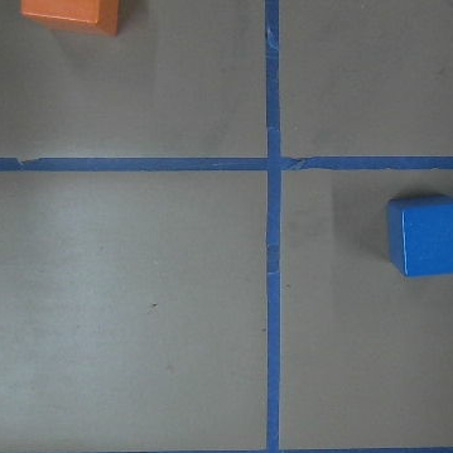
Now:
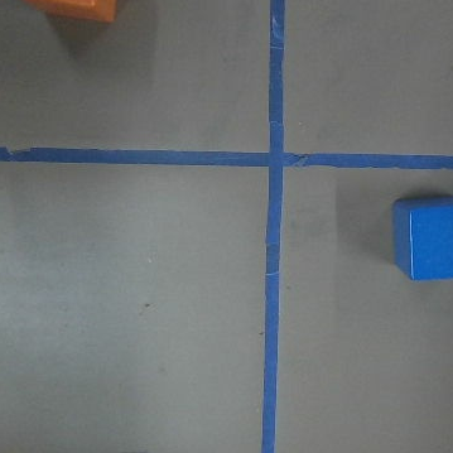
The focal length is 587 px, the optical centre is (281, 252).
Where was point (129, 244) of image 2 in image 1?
[135, 247]
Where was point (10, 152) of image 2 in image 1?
[20, 162]
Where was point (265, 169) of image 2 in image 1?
[264, 173]
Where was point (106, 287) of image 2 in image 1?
[115, 288]
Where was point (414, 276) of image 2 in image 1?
[407, 273]
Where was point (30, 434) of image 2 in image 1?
[46, 430]
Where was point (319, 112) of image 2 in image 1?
[315, 118]
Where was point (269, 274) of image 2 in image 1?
[270, 273]
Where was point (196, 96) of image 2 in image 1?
[196, 105]
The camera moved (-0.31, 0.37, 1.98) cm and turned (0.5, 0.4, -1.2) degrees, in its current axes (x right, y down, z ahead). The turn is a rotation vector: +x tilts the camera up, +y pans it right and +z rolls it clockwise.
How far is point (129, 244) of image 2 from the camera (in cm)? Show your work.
Same point in image 1: (135, 247)
Lens distortion: small
Corrected for the turn = (135, 247) rotated by (-0.5, -0.4, 1.2) degrees = (131, 249)
Shift in y = 249 - 244 = 5 px, too small to triangulate
Estimated depth ≈ 43.2 cm
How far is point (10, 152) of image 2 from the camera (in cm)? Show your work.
Same point in image 1: (20, 162)
Lens distortion: small
Corrected for the turn = (20, 162) rotated by (-0.5, -0.4, 1.2) degrees = (17, 161)
Shift in y = 161 - 152 = 9 px, too small to triangulate
Estimated depth ≈ 41.8 cm
